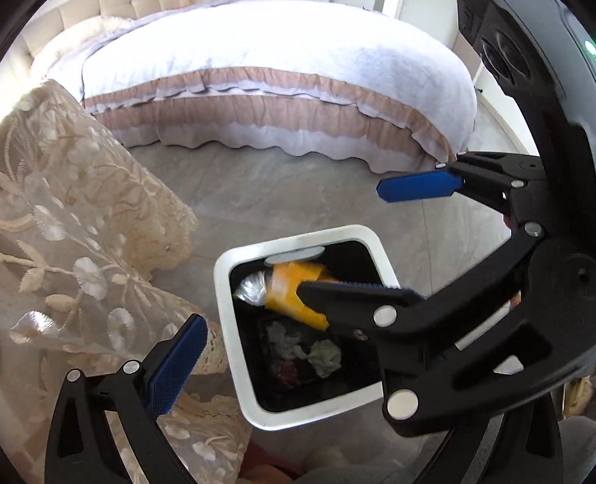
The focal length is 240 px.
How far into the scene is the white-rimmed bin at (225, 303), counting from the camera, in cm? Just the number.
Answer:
24.0
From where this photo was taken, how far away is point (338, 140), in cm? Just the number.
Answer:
67.2
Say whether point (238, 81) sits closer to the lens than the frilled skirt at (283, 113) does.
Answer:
Yes.
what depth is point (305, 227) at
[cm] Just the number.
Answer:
63.9
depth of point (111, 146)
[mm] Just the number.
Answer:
161
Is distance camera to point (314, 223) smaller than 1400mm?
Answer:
Yes.
